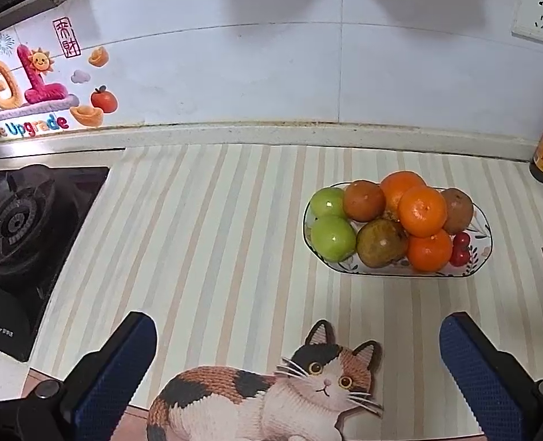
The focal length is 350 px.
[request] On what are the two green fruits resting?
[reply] The two green fruits are resting on an oval plate with a patterned rim.
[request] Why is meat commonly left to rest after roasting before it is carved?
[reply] Resting allows the juices to redistribute, so that less liquid is lost when the meat is carved.
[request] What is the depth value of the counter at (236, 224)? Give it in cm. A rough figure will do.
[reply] Estimated at 53cm.
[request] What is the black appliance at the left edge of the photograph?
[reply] A gas stove.
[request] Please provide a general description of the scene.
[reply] The photograph shows a striped kitchen surface against a pale wall, with assorted fruit gathered towards the right and part of a black stove on the left. A picture of a calico cat appears at the front, and colourful stickers decorate the wall at the upper left. Two dark gripper fingers extend into the view from the lower corners.
